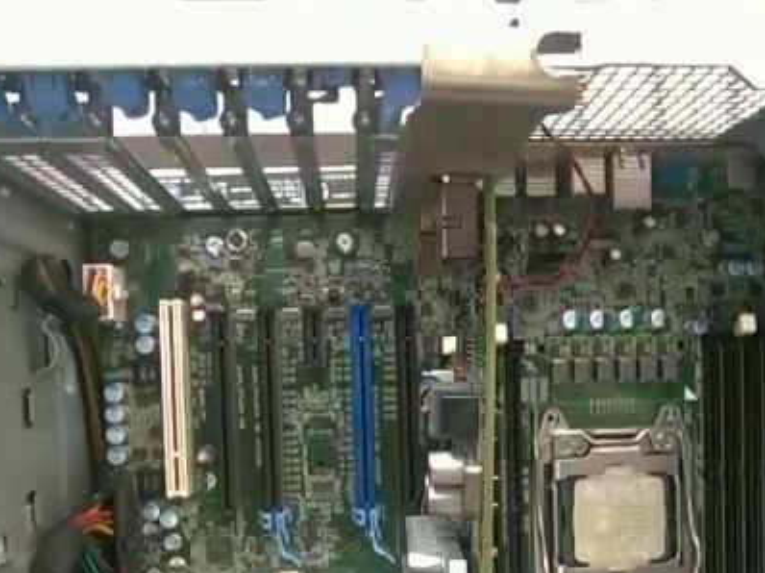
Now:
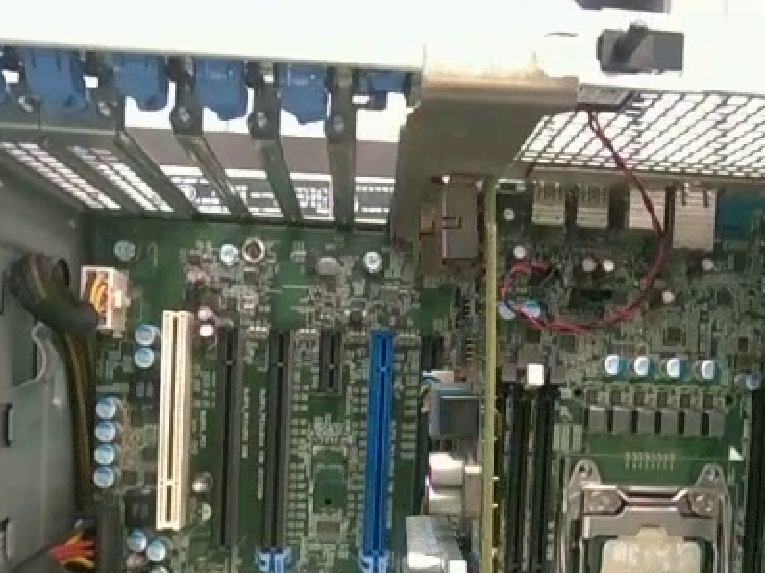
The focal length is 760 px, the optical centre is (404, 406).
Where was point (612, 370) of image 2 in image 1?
[570, 324]
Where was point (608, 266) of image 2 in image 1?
[559, 230]
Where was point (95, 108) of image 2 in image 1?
[87, 120]
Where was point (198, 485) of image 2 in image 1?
[202, 456]
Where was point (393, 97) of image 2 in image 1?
[343, 90]
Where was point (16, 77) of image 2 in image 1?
[17, 98]
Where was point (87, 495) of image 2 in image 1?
[102, 471]
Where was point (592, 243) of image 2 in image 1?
[544, 210]
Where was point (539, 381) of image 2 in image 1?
[503, 339]
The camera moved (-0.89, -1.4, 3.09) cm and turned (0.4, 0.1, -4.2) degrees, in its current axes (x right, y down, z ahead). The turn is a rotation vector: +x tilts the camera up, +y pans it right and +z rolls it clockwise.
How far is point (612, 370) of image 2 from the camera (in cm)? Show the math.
Match in image 1: (570, 324)
Lens distortion: small
With the camera's turn undone = (570, 324) rotated by (-0.4, -0.1, 4.2) degrees = (574, 342)
Disparity in x = 574 - 612 = -38 px
Pixels from centre = 574 - 404 = 170 px
Depth = (focal length · move right - pixels from centre · move ahead) / disparity = (760 · (-0.89) - 170 · 3.09) / (-38) = (-676.4 - 525.3) / (-38) = -1201.7 / (-38) = 31.6 cm
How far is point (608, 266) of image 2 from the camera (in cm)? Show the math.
Match in image 1: (559, 230)
Lens distortion: small
With the camera's turn undone = (559, 230) rotated by (-0.4, -0.1, 4.2) degrees = (570, 247)
Disparity in x = 570 - 608 = -38 px
Pixels from centre = 570 - 404 = 166 px
Depth = (focal length · move right - pixels from centre · move ahead) / disparity = (760 · (-0.89) - 166 · 3.09) / (-38) = (-676.4 - 512.94) / (-38) = -1189.34 / (-38) = 31.3 cm
